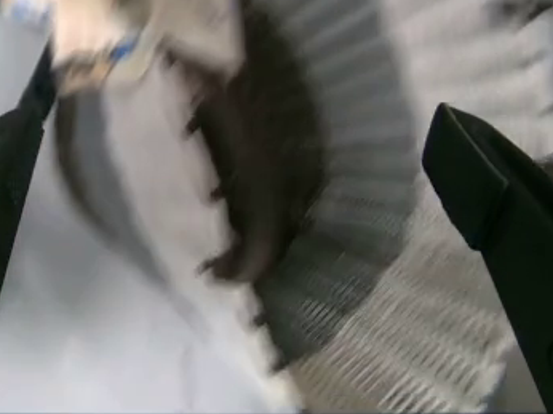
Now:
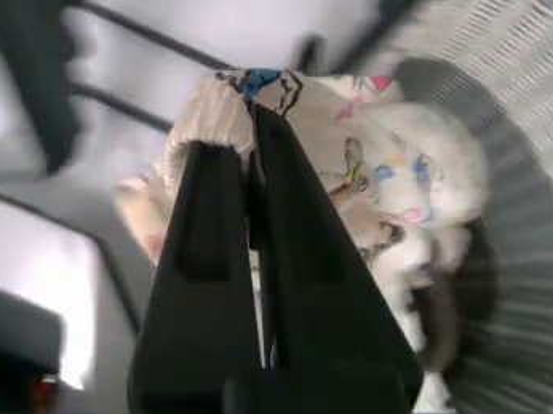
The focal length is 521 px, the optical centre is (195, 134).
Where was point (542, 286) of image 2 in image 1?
[371, 167]
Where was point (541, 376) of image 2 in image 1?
[362, 263]
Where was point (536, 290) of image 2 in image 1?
[364, 170]
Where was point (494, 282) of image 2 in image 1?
[322, 164]
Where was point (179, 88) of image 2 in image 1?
out of view
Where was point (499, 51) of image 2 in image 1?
out of view
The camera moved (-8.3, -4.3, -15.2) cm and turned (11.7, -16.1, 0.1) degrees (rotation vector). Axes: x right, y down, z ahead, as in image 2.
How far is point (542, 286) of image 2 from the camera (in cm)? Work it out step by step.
In image 1: (371, 167)
Lens distortion: too large to triangulate
Depth ≈ 62.7 cm
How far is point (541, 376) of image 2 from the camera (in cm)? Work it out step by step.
In image 1: (362, 263)
Lens distortion: too large to triangulate
Depth ≈ 57.7 cm
